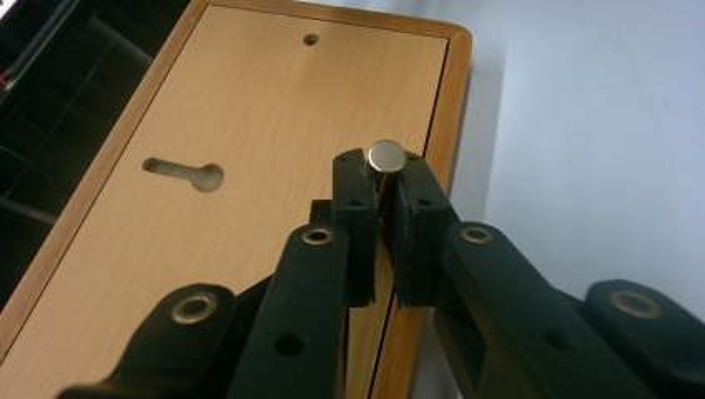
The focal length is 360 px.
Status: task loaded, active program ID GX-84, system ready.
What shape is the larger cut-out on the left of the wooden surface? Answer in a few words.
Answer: A keyhole-like slot, round at one end
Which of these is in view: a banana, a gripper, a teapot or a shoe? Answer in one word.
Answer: Gripper
What's the extra depth of the point at <556, 32> beyond the point at <649, 88> (mm)? A rough figure will do.
Answer: 30
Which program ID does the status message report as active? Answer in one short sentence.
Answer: The active program ID is GX-84.
The small metal pin seen at <388, 155> vs the point at <213, 192>: is the first one farther from the camera? (yes/no)
Answer: No.
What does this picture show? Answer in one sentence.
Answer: A black two-fingered gripper holds a small round-headed metal piece above a wooden board with cut-outs in it.
